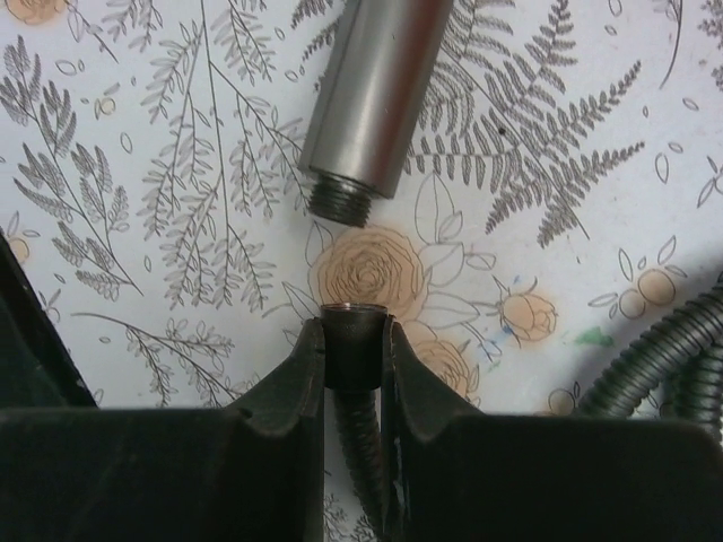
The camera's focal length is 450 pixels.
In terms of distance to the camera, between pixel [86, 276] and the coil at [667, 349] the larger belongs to pixel [86, 276].
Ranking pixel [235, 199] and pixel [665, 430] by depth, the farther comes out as pixel [235, 199].
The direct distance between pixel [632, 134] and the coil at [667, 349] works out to 7.4 centimetres.
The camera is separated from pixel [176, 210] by 16.6 centimetres.
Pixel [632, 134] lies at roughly 15.2 centimetres from the camera.
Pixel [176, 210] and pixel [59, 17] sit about 9.1 centimetres from each other.
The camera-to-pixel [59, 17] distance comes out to 17.2 centimetres.
